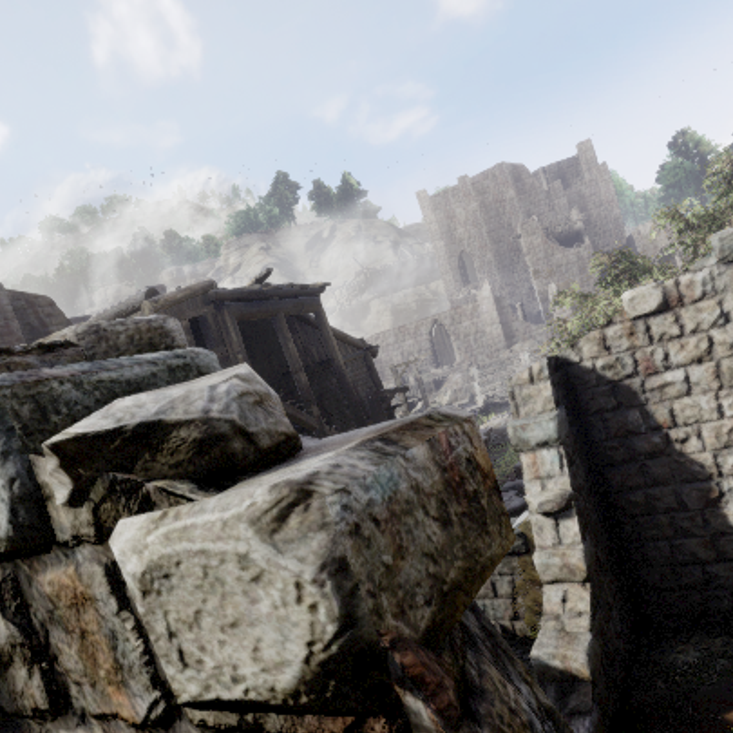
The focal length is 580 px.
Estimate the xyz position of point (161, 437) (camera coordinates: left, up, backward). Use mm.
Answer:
(450, -158, -1313)

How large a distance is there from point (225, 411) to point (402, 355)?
48.1 metres

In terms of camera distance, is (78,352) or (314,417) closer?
(78,352)

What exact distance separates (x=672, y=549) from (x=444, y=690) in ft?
33.5

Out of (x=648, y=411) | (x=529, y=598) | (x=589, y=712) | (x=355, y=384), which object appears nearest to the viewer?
(x=589, y=712)

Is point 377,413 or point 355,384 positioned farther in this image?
point 355,384

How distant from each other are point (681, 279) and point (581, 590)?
502 centimetres

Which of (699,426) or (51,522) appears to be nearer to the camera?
(51,522)

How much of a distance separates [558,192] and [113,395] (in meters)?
67.9

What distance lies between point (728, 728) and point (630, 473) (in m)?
3.85

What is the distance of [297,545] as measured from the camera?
1.00 meters

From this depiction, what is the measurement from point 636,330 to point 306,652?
372 inches

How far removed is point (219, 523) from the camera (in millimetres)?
1089

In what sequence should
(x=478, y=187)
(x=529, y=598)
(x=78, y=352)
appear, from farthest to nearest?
(x=478, y=187) > (x=529, y=598) > (x=78, y=352)

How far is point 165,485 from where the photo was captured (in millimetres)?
1240

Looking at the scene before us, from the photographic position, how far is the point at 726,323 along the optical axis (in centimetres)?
856

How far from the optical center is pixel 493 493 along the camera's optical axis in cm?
154

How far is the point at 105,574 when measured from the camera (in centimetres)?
140

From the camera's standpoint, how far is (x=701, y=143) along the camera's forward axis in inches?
2949

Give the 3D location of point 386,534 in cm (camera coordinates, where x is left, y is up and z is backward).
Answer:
(-4, -33, -111)

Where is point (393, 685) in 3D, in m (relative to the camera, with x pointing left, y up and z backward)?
(-0.05, -0.57, -1.01)

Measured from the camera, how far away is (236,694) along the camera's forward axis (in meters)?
1.18

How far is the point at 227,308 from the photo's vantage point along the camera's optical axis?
17371mm
